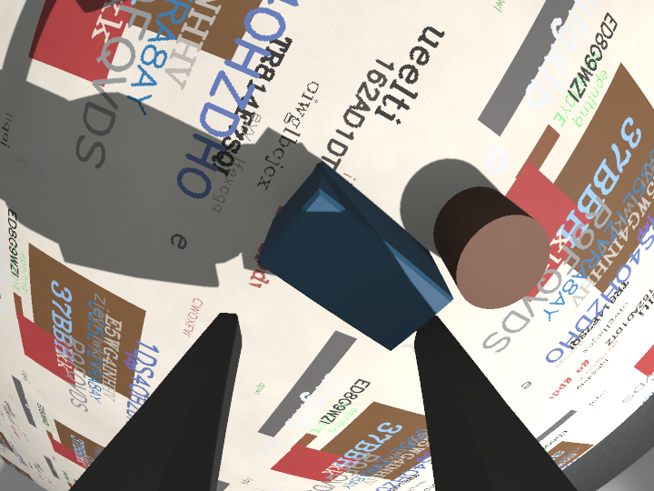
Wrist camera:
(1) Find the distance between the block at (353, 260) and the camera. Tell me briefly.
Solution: About 9.8 centimeters.
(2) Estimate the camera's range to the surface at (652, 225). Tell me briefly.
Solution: Around 12.9 centimeters.
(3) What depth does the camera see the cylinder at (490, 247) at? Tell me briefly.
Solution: Approximately 10.3 centimeters.
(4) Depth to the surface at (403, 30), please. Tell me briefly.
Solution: Maybe 9.8 centimeters.
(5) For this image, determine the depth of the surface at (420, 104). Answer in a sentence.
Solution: The surface at (420, 104) sits about 11.0 centimeters away.
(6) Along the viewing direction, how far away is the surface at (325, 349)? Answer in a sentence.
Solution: Its depth is about 16.2 centimeters.
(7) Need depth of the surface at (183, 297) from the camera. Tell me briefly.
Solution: Roughly 15.0 centimeters.
